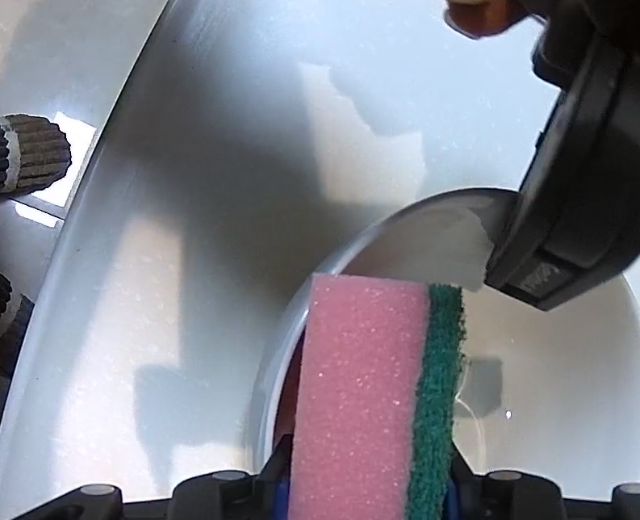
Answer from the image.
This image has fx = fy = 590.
Compute the depth of the point at (348, 306) in camera coordinates. Reply in plain English.
From the viewpoint of this photo, the point at (348, 306) is 4.3 in away.
Depth of the sponge at (376, 438) from the viewer? Reply in plain English.
In this image, the depth of the sponge at (376, 438) is roughly 4.0 in.
What distance is there between the point at (348, 306) and the sponge at (376, 438)? Reply in plain English.
Taking depth into account, the point at (348, 306) and the sponge at (376, 438) are 0.9 in apart.
Which has the larger depth value, the point at (269, 333) or the point at (391, 7)? Reply in plain English.
Between the point at (269, 333) and the point at (391, 7), the more distant from the lens is the point at (391, 7).
